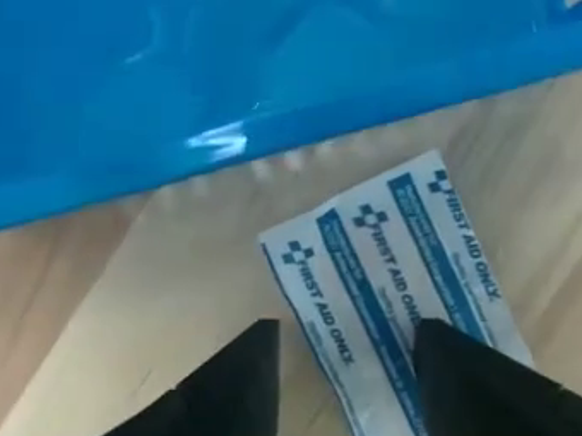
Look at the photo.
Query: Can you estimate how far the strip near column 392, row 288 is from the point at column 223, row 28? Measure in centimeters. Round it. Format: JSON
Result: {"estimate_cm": 6}
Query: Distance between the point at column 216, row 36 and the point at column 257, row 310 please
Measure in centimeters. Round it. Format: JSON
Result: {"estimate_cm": 6}
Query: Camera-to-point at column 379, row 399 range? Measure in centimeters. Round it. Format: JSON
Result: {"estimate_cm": 11}
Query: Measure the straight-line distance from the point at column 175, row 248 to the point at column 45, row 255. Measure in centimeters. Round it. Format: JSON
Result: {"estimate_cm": 3}
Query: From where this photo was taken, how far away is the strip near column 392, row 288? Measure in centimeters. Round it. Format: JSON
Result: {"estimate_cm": 11}
